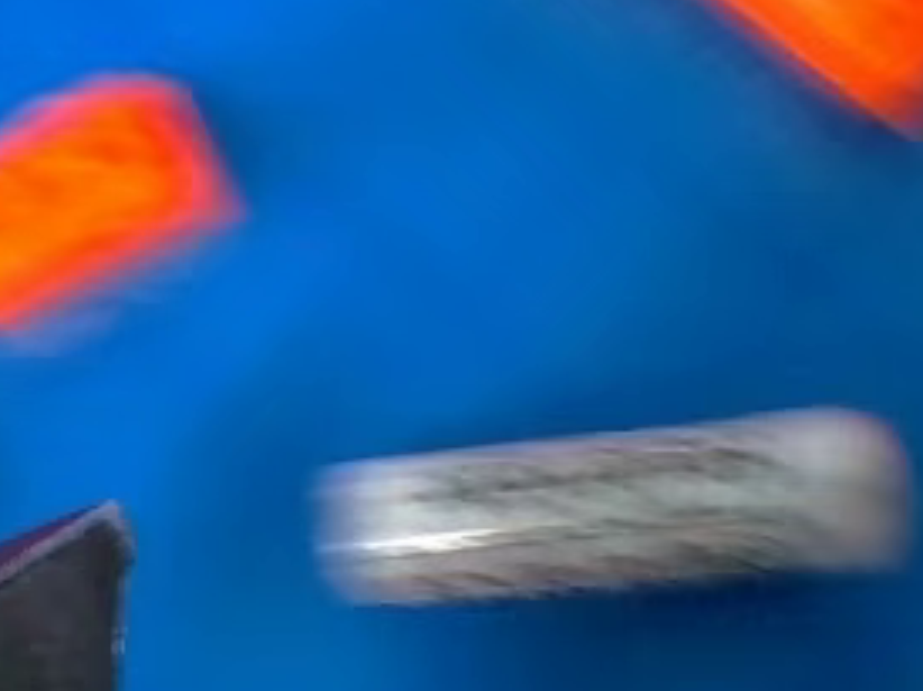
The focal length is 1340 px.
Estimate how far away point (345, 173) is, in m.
0.147
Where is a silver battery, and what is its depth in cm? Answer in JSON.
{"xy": [786, 493], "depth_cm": 11.5}
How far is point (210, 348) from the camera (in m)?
0.144
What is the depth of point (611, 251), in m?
0.137
